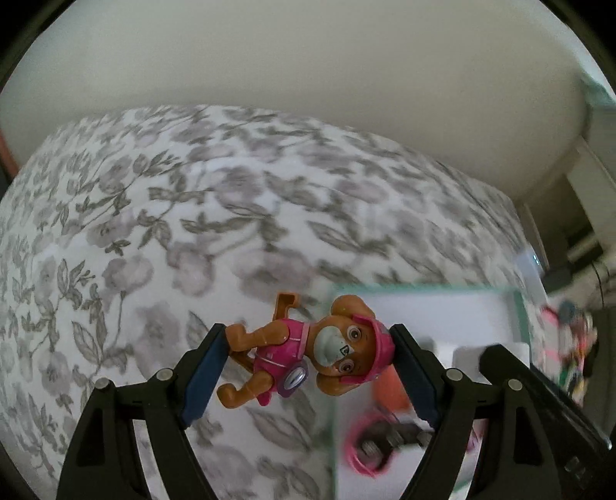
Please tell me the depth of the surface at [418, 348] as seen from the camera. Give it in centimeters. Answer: 8.6 cm, roughly.
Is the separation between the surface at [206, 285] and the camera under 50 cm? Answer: Yes
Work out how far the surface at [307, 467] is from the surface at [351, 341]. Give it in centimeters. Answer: I'd say 15.5 cm.
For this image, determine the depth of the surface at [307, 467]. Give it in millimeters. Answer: Roughly 149 mm.
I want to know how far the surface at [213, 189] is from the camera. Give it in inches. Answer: Estimated at 9.9 in.
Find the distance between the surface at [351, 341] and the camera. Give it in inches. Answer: Looks like 3.7 in.
